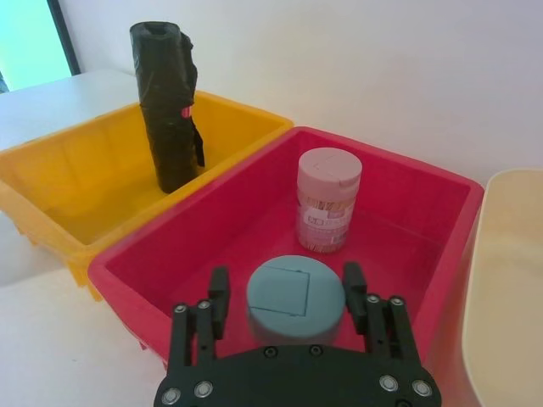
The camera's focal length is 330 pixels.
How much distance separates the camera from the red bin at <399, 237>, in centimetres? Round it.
31
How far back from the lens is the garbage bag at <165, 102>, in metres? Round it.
0.29
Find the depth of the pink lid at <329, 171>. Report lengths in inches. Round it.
10
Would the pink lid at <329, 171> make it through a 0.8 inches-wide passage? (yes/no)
No.
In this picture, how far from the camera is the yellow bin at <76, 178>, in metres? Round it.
0.34
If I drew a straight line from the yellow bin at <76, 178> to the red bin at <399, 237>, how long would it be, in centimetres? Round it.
33
